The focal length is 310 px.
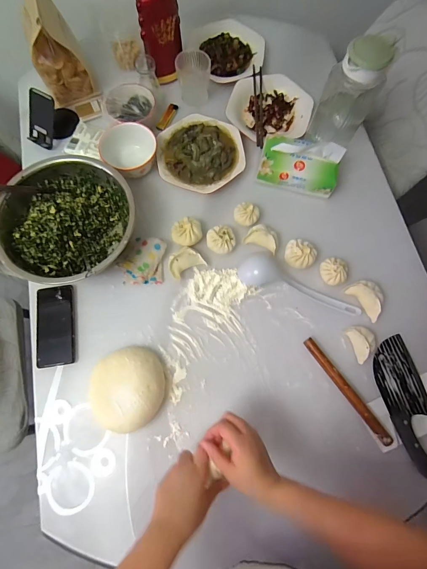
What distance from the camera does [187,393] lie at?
60.2cm

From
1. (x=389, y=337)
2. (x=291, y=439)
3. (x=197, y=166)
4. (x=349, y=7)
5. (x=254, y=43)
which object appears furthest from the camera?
(x=349, y=7)

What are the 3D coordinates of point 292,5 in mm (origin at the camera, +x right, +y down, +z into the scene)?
(349, -1229, 1368)

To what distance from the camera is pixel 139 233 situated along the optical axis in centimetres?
67.9

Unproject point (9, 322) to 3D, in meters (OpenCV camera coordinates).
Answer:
(-0.615, 0.115, 0.937)

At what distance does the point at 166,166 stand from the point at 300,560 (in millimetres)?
805

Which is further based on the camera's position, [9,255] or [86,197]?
[86,197]

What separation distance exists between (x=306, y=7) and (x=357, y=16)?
0.728 ft

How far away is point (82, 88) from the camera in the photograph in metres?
0.783

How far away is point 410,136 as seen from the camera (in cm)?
82.9

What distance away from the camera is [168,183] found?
0.712m

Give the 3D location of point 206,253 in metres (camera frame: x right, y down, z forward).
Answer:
(-0.015, -0.068, 0.683)

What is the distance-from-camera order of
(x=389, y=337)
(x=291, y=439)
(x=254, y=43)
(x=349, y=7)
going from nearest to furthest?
1. (x=291, y=439)
2. (x=389, y=337)
3. (x=254, y=43)
4. (x=349, y=7)

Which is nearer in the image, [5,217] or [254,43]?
[5,217]

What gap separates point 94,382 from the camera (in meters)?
0.556

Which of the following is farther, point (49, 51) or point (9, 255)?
point (49, 51)

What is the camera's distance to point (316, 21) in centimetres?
138.0

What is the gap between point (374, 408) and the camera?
0.608 m

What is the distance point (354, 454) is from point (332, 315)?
259mm

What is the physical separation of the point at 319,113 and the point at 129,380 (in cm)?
69.5

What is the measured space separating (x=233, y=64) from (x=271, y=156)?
1.092 feet

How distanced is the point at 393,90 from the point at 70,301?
3.262 feet

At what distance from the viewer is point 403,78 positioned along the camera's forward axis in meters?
0.826
